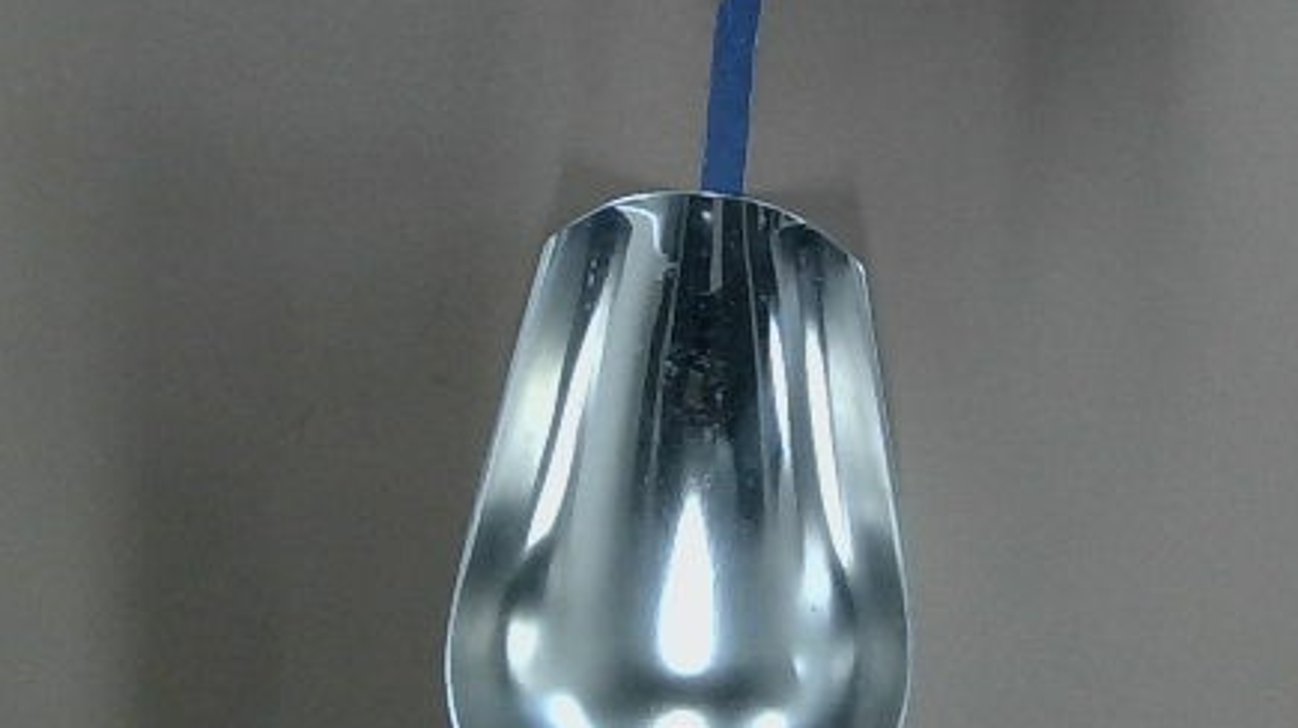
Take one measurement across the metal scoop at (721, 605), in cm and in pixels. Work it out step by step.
Physical span ≈ 9.8 cm
Endpoints: (455, 605), (905, 605)
Span in pixels = 905 − 455 = 450 px
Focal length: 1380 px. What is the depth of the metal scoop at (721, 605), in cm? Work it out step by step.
Distance = focal length × physical span ÷ span in pixels = 1380 × 9.8 ÷ 450 = 30.1 cm
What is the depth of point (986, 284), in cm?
32.0
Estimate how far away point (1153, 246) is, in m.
0.32
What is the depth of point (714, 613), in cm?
29.2
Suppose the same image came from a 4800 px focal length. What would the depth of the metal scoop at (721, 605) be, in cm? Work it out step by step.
Distance = focal length × physical span ÷ span in pixels = 4800 × 9.8 ÷ 450 = 104.5 cm
